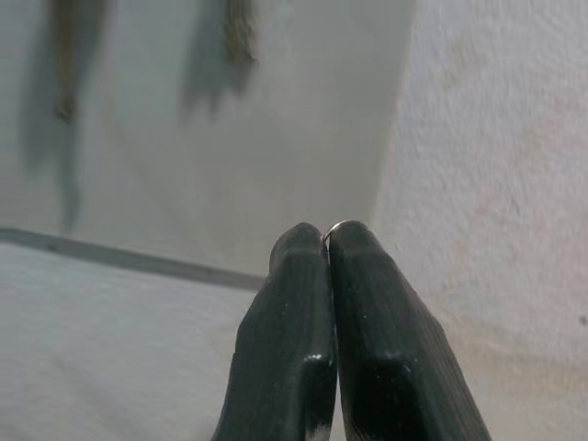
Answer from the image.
closer to camera (the spot at column 378, row 274 vs the spot at column 534, row 344) - The spot at column 378, row 274.
closer to camera (the spot at column 506, row 252 vs the spot at column 491, row 395) - The spot at column 506, row 252.
closer to camera (the spot at column 148, row 16 vs the spot at column 566, row 308) - The spot at column 148, row 16.
the spot at column 219, row 278 distance from the spot at column 378, row 274 - 0.112 m.
the spot at column 219, row 278 distance to camera - 0.169 m.
